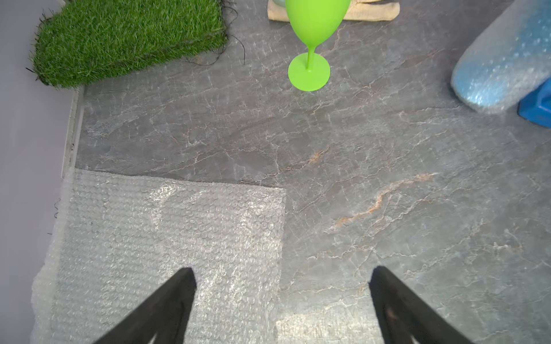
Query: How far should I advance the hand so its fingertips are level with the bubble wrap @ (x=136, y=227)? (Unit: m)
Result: 0.172
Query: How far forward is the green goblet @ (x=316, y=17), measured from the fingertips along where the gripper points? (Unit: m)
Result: 0.203
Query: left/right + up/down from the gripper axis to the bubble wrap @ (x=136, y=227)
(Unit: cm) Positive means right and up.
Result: -22.3, -12.7
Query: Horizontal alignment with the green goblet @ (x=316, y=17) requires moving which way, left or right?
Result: right
